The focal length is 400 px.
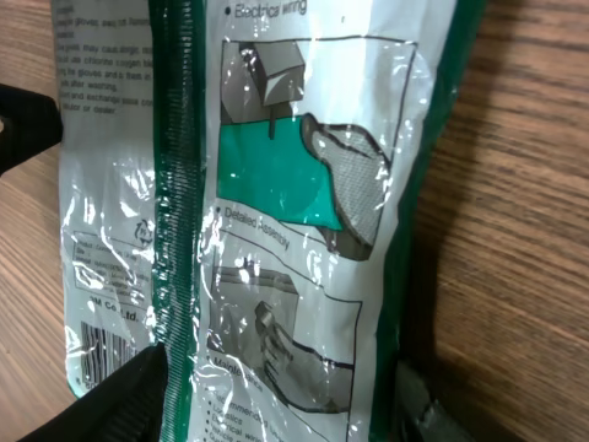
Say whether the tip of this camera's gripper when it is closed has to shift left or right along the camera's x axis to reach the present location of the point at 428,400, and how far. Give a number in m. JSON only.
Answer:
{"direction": "right", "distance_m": 0.028}

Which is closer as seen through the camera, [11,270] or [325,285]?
[325,285]

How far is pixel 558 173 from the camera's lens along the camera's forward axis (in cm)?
7.2

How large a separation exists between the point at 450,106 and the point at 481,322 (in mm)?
45

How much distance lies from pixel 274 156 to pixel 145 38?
0.054 meters

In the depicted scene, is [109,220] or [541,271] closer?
[541,271]

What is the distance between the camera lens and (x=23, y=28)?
0.157 meters

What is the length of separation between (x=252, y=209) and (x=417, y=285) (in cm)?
4.2

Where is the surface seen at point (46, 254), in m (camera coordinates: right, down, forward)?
(-0.121, 0.016, 0.188)

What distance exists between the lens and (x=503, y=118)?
0.075 metres

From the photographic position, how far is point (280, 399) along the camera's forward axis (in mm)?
97

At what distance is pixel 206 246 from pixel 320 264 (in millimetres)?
39

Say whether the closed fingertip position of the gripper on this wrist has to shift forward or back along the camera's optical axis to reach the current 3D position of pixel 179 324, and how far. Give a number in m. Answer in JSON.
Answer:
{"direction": "forward", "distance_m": 0.025}

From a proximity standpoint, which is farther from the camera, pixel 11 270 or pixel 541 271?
pixel 11 270

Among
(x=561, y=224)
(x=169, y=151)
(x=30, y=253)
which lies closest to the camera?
(x=561, y=224)

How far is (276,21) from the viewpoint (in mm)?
81

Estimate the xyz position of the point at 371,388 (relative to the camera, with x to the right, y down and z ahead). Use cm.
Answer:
(1.6, 3.5, 8.4)

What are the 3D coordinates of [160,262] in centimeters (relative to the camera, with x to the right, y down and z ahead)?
(-4.2, 1.3, 12.1)

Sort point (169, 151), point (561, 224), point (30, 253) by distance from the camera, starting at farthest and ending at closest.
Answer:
point (30, 253) → point (169, 151) → point (561, 224)

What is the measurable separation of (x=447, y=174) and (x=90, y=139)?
107 millimetres

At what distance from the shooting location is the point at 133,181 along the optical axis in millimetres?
121

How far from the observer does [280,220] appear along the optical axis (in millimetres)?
89

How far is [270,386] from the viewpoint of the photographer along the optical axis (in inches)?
3.87

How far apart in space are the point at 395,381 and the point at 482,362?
0.019 metres

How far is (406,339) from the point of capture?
9.5 centimetres

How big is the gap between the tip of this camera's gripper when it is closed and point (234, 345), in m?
0.016

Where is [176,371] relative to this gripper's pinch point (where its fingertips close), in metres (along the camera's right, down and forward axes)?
(-0.032, 0.012, 0.028)
